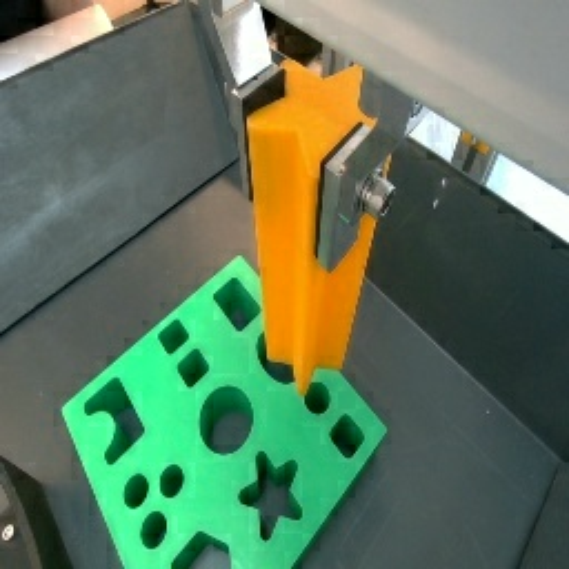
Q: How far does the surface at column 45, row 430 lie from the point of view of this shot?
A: 0.380m
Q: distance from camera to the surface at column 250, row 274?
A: 0.420m
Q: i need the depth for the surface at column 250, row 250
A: 0.504m
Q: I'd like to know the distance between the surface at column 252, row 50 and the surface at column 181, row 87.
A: 0.483m
